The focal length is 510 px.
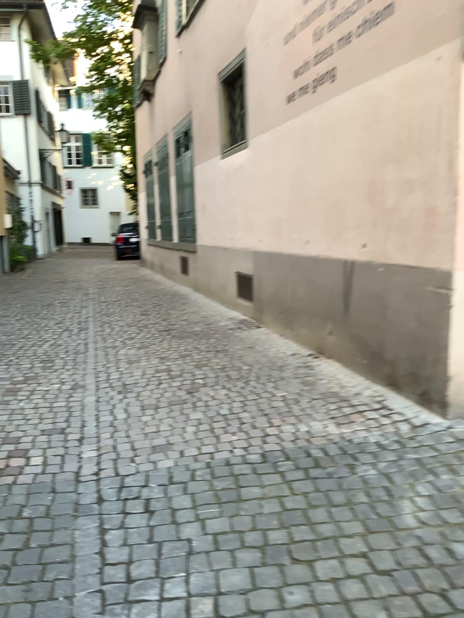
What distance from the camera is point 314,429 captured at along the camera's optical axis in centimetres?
309

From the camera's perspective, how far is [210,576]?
1.87 meters

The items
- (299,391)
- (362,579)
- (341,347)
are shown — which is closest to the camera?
(362,579)

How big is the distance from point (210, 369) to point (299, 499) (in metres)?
2.14

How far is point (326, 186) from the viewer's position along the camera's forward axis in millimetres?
4363

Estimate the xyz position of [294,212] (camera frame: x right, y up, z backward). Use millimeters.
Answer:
(614, 865, -4938)

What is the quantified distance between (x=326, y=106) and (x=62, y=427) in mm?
3224

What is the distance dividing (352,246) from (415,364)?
1.13m

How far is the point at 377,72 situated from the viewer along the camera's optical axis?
3.59 metres

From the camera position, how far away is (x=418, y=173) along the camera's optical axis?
10.6 feet

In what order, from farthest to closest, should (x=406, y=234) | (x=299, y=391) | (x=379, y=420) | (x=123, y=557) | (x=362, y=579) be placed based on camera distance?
(x=299, y=391) → (x=406, y=234) → (x=379, y=420) → (x=123, y=557) → (x=362, y=579)

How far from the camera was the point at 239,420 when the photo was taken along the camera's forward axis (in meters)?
3.31

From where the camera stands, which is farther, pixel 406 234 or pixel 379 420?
pixel 406 234

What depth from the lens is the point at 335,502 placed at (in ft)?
7.56

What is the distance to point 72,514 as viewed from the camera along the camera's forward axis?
7.50 feet

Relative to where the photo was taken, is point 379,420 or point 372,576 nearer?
point 372,576

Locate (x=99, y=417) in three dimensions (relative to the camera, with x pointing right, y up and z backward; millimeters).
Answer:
(-878, -769, -3414)

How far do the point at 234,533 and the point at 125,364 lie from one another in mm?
2709

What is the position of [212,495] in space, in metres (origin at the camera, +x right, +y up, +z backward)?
(-0.09, -0.91, -2.42)

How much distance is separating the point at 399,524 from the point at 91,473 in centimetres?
152

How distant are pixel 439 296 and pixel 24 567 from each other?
8.49ft

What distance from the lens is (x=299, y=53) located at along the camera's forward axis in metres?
4.67

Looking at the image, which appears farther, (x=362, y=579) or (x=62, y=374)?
(x=62, y=374)
